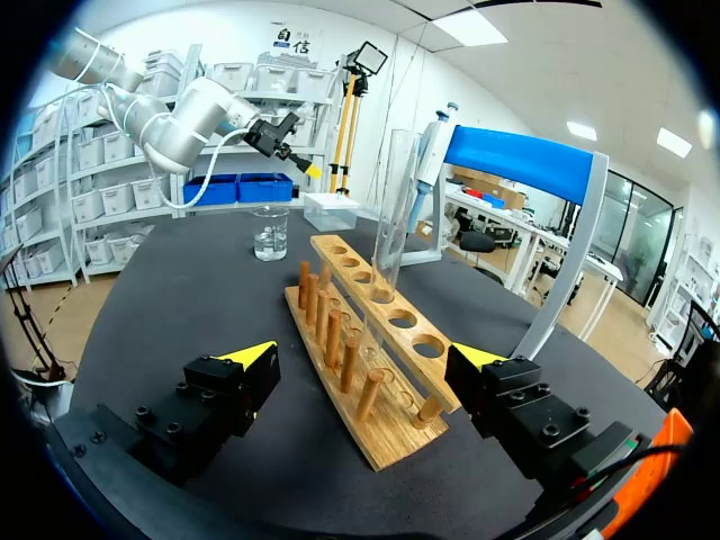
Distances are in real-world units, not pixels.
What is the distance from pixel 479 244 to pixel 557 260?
2.616 meters

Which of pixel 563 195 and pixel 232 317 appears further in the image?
pixel 232 317

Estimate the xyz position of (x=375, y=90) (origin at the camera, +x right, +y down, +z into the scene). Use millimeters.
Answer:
(114, -1898, 2112)

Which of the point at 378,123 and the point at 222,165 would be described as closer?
the point at 222,165

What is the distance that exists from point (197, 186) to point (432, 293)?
167.3 cm

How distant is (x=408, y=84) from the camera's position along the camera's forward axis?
2246 millimetres

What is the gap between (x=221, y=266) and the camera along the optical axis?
13.68 inches

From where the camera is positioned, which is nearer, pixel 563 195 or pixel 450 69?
pixel 563 195

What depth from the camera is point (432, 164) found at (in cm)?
31.4

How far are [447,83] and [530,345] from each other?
3.558 metres

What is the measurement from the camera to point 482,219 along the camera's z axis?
304.4 cm

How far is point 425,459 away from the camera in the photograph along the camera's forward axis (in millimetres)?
135

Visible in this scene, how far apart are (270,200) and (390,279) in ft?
5.486

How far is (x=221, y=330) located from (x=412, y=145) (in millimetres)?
263

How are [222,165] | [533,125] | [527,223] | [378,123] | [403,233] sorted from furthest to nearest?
1. [533,125]
2. [378,123]
3. [222,165]
4. [527,223]
5. [403,233]

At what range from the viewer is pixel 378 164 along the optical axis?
255.3 centimetres

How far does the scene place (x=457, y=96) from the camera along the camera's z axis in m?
2.620

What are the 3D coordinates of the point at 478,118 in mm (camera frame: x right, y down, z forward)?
(1839, -2333, 2997)

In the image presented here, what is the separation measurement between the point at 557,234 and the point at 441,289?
1.883 m

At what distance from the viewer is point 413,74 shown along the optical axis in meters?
2.198

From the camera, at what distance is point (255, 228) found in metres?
0.368

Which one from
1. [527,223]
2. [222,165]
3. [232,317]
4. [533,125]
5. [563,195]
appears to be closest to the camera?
[563,195]

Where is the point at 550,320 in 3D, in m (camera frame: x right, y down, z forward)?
(0.192, 0.059, 0.185)
